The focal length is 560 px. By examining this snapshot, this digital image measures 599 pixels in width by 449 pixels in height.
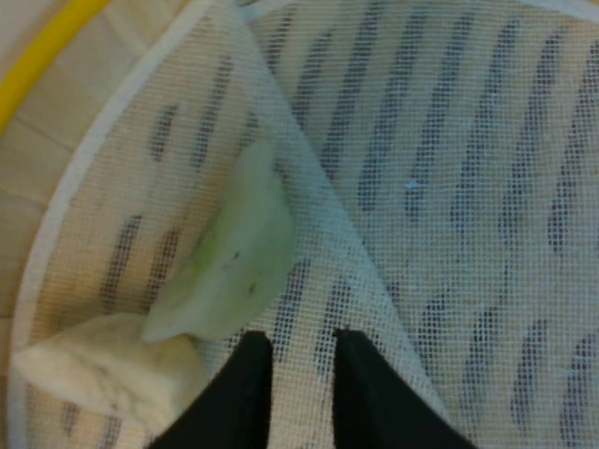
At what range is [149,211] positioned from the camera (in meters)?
0.16

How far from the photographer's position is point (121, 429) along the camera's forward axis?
0.15 m

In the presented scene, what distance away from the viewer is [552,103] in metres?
0.16

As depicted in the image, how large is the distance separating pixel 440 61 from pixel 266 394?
0.11 m

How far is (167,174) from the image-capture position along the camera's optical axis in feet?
0.52

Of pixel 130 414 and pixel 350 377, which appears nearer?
pixel 350 377

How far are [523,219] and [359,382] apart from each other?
0.278 ft

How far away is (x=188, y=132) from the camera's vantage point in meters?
0.16

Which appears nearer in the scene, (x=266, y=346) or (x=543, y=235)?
(x=266, y=346)

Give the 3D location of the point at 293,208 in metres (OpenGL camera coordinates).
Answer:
(-0.002, 0.004, -0.157)

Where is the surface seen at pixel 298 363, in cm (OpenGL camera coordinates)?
(0.0, -3.7, -15.0)

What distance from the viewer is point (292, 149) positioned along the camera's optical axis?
6.30 inches

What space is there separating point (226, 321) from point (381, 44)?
0.09 m

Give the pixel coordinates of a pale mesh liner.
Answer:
(449, 187)

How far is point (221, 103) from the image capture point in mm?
161

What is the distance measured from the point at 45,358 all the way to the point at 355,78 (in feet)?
0.38

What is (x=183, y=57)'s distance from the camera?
0.528 feet
